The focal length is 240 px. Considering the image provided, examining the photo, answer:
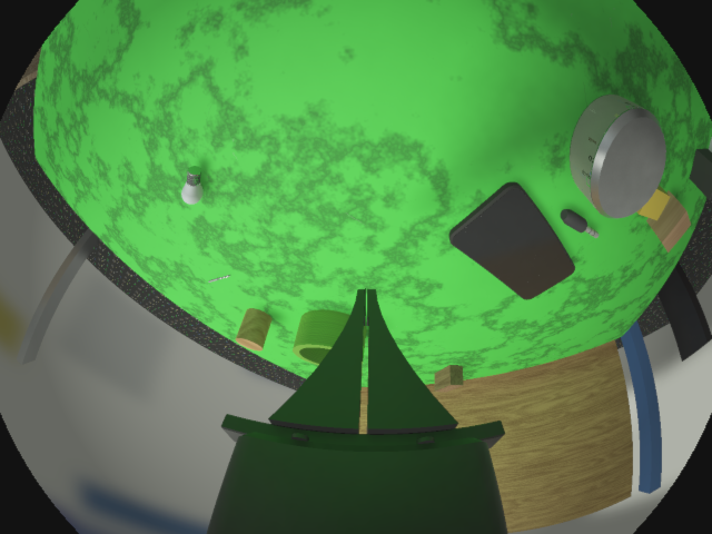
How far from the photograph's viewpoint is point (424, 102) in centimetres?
10.7

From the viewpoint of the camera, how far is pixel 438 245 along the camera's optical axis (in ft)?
0.619

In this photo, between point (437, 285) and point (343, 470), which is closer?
point (343, 470)

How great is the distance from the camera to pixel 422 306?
262 millimetres

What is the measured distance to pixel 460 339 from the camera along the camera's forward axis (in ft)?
1.063

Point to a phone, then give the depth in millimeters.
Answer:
(514,243), 163 millimeters

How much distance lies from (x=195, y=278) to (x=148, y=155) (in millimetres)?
191

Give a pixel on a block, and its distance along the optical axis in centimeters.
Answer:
(448,378), 40.2 centimeters

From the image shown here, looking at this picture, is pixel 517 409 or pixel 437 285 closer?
pixel 437 285

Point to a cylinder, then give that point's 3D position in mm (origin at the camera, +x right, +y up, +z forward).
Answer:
[254, 329], at (-141, -87, 303)

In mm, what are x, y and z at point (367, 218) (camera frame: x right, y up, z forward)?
(9, 36, 178)

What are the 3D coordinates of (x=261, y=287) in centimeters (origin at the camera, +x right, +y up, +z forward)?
(-11.4, -2.5, 27.4)

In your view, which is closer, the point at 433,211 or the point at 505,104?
the point at 505,104

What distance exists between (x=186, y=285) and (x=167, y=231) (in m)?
0.122

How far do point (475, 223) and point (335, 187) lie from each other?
0.103m

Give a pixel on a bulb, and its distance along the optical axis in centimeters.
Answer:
[193,186], 14.9 centimeters

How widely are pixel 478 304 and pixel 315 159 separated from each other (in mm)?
227

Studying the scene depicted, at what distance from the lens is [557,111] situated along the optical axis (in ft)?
0.284

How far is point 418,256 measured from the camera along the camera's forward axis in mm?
202

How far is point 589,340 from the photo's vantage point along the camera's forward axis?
318 millimetres

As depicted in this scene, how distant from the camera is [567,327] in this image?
0.277 meters

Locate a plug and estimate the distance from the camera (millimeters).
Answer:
[576,223], 129 millimeters
